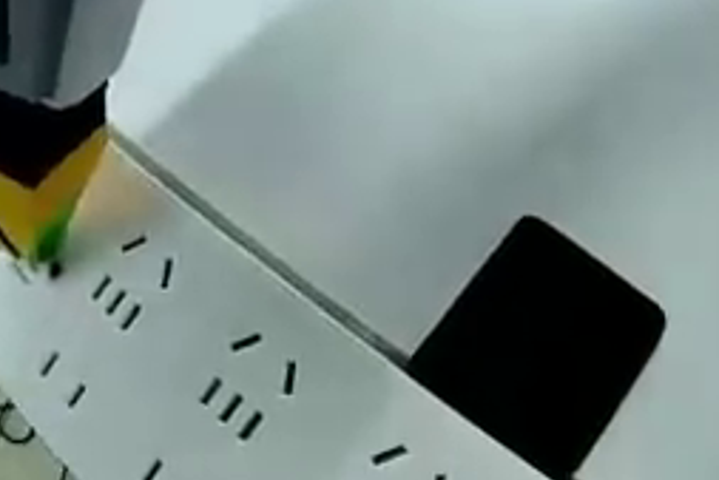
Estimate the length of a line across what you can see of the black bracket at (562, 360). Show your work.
Actual size ≈ 5.1 cm
Opposite edges: (464, 288), (620, 403)
Size in the image = sqrt((620 - 464)^2 + (403 - 288)^2) = 194 px
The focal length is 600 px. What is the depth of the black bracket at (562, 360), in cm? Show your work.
Depth = focal length * actual size / size in the image = 600 * 5.1 / 194 = 15.8 cm
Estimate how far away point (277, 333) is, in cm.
13.5
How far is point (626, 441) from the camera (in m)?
0.15
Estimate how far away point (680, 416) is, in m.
0.15
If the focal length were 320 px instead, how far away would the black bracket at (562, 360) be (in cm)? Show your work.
Depth = focal length * actual size / size in the image = 320 * 5.1 / 194 = 8.4 cm
